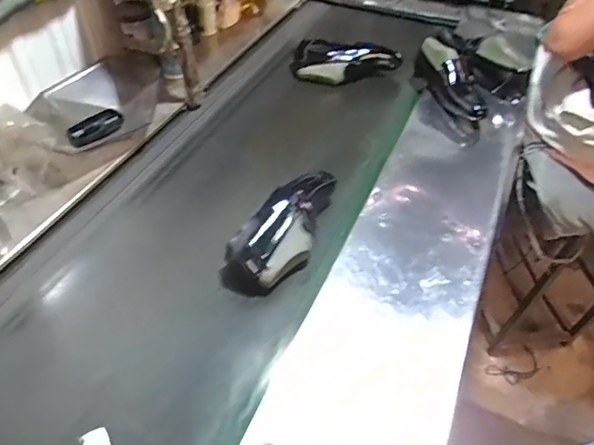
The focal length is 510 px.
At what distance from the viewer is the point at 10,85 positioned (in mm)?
961

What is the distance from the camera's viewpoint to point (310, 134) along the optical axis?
1192 millimetres

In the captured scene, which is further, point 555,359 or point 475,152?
point 555,359

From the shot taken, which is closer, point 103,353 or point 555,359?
point 103,353

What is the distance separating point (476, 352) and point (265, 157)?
2.773 ft

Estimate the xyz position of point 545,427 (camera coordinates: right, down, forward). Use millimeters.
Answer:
(663, 547, 1359)

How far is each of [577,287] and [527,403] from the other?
351 mm

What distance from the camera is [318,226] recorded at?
917 millimetres

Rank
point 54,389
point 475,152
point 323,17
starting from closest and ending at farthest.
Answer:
point 54,389 → point 475,152 → point 323,17

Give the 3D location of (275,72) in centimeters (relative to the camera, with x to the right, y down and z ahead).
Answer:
(-5.3, -36.3, 123.1)

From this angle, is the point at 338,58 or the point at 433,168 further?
the point at 338,58

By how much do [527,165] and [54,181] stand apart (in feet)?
3.12

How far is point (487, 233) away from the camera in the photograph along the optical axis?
0.90 metres

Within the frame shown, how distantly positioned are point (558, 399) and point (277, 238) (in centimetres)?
106.4

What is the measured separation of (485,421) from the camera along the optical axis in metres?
1.42

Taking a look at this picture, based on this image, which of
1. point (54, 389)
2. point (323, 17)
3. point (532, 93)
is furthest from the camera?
point (323, 17)

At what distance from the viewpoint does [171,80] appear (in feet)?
3.73

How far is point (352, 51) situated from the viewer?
1189 mm

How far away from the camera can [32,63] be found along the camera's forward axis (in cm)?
98.0

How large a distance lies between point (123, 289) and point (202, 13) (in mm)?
728

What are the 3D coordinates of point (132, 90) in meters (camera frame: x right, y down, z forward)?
(-0.352, -0.282, 1.092)

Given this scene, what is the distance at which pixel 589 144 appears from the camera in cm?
101.9

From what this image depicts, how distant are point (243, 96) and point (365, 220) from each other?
1.613 ft
